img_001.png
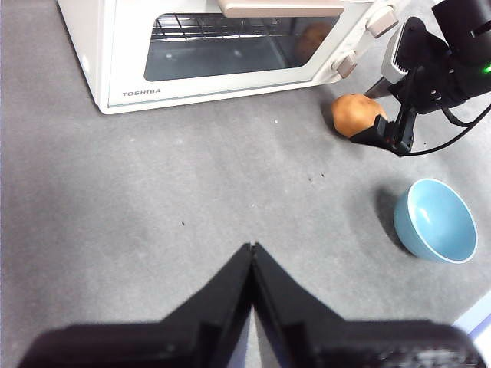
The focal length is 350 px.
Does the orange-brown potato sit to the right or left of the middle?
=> right
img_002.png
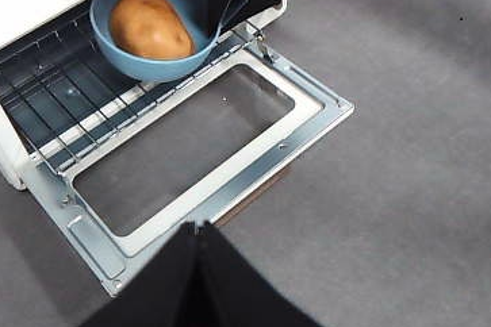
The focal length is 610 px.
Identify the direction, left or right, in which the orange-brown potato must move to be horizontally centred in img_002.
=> right
